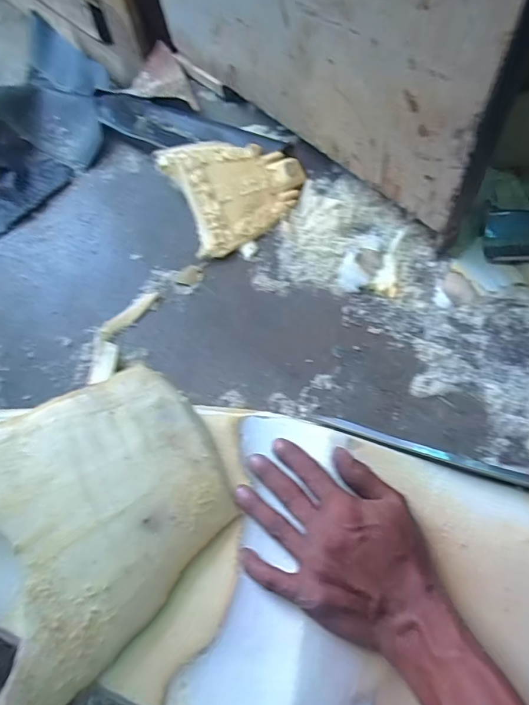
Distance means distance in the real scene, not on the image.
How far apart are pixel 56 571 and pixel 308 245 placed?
481mm

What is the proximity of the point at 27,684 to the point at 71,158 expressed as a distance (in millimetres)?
691

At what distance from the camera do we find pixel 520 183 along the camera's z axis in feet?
2.080

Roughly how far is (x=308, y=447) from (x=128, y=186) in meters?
0.530

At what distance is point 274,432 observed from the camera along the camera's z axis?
0.415 meters

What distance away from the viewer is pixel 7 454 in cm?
37.5

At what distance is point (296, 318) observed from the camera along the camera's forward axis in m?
0.597

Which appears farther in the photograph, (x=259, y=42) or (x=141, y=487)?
(x=259, y=42)

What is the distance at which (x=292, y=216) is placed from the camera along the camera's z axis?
0.655 metres

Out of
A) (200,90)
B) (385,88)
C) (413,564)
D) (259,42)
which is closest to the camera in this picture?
(413,564)

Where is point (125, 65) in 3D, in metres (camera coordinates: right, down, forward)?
(-0.285, -0.593, 0.917)

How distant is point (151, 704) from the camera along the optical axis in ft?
1.146

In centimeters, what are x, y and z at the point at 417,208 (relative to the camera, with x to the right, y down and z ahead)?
(20.0, -18.8, 57.1)

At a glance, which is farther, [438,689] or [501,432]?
[501,432]

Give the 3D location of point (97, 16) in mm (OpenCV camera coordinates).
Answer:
(-324, -657, 865)

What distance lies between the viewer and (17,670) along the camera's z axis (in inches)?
13.30

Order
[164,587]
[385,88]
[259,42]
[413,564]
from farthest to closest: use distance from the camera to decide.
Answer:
1. [259,42]
2. [385,88]
3. [164,587]
4. [413,564]

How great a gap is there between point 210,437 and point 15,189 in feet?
1.827

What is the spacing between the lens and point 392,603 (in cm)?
32.0

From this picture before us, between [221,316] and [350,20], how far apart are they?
14.35 inches

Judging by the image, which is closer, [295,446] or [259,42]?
[295,446]

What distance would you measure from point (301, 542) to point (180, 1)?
2.526 feet

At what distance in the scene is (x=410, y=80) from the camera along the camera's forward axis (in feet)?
1.456
